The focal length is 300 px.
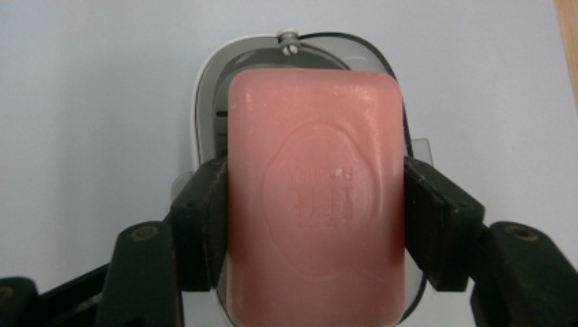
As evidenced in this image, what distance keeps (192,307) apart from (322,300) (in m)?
0.094

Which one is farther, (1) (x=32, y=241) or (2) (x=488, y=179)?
(2) (x=488, y=179)

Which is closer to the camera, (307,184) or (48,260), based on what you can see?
(307,184)

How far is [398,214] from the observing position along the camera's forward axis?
84 millimetres

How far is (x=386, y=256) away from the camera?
0.082 m

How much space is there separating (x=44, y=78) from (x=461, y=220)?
194 millimetres

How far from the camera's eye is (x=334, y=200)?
0.080 meters

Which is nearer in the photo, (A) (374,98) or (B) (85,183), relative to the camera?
(A) (374,98)

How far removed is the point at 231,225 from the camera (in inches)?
3.35

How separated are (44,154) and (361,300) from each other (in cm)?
16.2

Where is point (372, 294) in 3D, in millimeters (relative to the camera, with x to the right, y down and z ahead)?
(23, 36, 81)

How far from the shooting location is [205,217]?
0.218 feet

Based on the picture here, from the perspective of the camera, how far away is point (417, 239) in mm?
79

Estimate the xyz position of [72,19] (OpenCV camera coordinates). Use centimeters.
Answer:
(-11.6, -7.7, 15.8)

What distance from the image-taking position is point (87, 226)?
0.145 metres

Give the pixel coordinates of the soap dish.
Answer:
(206,123)

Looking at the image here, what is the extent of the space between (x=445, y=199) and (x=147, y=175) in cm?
13.9

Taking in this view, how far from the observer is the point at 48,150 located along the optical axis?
0.482 ft
